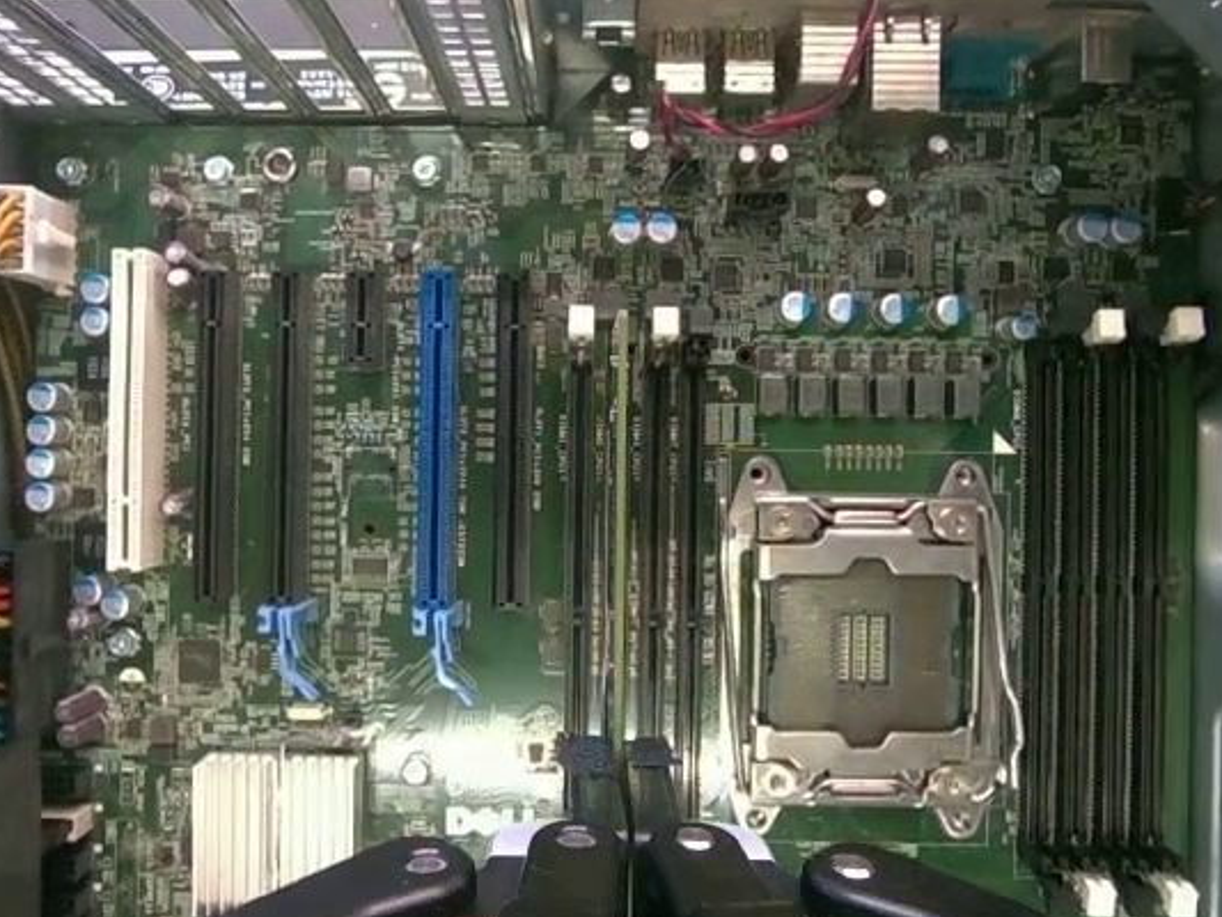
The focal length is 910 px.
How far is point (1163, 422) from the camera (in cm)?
24.1
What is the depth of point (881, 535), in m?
0.241
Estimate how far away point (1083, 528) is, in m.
0.241
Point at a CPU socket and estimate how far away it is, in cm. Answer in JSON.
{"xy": [865, 677], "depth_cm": 24.4}
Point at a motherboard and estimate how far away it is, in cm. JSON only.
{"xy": [473, 452], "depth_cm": 24.9}
